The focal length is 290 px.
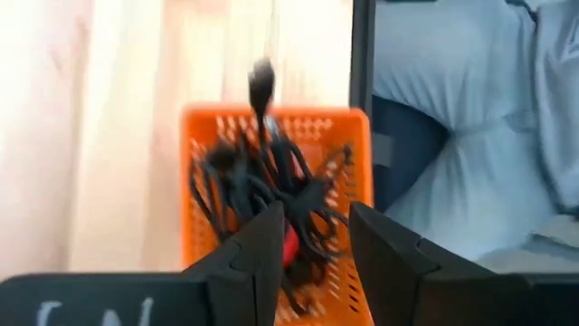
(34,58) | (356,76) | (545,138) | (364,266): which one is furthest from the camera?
(545,138)

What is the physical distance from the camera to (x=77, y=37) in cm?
20.9

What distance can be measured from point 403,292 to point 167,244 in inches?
7.73

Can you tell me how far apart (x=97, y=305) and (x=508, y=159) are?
0.560 meters

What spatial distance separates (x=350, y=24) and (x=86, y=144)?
240 millimetres

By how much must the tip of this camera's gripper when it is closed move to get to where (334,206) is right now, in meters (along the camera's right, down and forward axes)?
(0.021, 0.011, 0.105)

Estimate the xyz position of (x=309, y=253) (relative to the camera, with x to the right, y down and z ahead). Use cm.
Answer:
(1.2, 5.8, 19.4)

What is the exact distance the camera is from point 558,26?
43.6 centimetres

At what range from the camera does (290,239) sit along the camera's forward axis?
0.188 meters

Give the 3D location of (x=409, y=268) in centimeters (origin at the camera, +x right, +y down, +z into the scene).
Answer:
(2.6, 2.2, 6.4)

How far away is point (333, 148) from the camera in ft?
0.760

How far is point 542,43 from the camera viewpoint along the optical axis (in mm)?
432

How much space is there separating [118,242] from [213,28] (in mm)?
179

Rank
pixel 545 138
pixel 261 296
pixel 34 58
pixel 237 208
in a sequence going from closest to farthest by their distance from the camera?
pixel 261 296
pixel 237 208
pixel 34 58
pixel 545 138

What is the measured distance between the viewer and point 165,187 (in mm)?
221

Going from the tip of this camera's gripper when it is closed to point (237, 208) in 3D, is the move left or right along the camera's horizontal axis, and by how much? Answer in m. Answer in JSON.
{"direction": "left", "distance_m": 0.043}

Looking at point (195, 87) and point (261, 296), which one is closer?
point (261, 296)

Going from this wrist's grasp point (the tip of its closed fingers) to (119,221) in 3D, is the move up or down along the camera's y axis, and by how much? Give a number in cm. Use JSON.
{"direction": "down", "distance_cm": 2.1}

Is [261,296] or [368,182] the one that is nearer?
[261,296]

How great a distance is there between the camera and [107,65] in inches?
8.40

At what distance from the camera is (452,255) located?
0.217 feet

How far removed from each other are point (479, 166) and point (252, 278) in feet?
1.674

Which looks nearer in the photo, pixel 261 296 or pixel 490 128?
pixel 261 296

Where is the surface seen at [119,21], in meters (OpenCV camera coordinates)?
(-0.129, -0.108, 0.217)

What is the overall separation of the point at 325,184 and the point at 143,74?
159 millimetres

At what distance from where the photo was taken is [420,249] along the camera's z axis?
0.069m

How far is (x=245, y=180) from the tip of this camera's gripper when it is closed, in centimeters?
8.0
